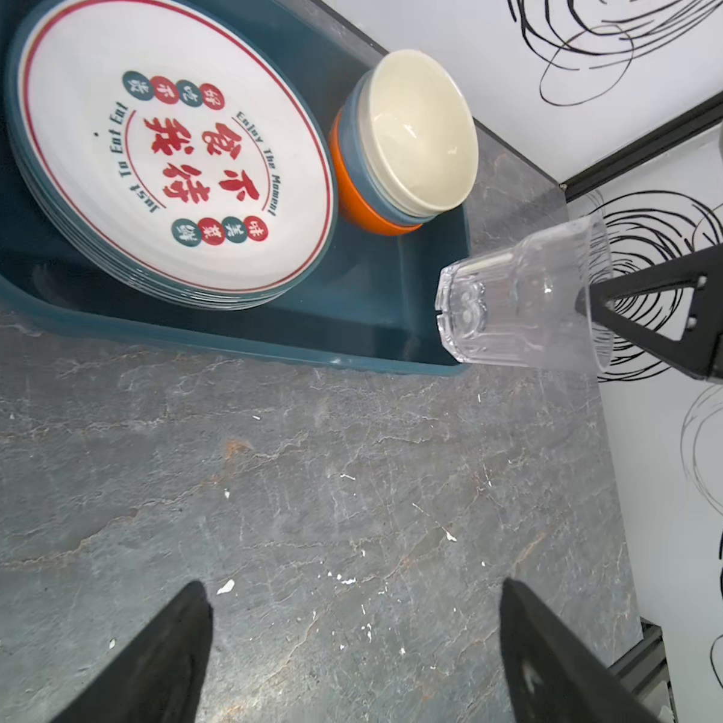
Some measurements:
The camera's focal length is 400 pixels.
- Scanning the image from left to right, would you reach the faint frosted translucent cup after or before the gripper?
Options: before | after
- after
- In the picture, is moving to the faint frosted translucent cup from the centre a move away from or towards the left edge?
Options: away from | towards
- away from
